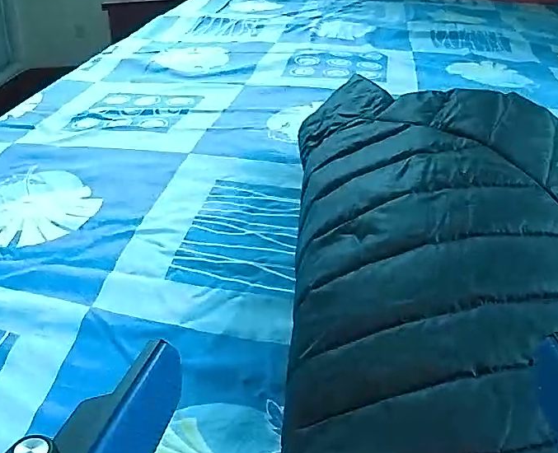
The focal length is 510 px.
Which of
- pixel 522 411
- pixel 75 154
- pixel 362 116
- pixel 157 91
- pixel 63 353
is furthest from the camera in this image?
pixel 157 91

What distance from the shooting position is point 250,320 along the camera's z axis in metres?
0.317

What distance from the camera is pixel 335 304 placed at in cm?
24.2

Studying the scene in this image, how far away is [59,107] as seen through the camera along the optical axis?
23.59 inches

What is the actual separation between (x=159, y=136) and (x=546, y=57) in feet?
2.252

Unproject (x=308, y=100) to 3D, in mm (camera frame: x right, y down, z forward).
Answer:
(34, -155, 604)

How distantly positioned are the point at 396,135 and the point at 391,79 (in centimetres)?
37.3

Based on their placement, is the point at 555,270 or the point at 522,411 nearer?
the point at 522,411

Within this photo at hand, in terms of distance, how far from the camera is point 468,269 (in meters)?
0.222

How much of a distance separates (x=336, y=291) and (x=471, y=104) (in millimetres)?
174

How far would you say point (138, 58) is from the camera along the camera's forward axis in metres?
0.752

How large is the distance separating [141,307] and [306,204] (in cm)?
13.1

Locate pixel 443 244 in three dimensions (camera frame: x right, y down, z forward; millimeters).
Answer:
(80, 9, 237)

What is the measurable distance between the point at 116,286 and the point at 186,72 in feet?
1.427

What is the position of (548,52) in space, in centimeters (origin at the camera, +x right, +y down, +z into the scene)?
(49.5, -32.9, 80.2)

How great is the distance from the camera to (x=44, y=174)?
0.463 metres

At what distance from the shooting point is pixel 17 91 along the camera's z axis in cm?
208.7

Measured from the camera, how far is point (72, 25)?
1942 mm

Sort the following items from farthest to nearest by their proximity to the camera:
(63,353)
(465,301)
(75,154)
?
(75,154) > (63,353) > (465,301)

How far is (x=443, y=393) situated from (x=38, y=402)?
227mm

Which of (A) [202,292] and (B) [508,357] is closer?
(B) [508,357]

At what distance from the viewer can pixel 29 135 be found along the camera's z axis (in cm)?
53.6

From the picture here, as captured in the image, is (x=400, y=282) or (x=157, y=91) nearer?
(x=400, y=282)
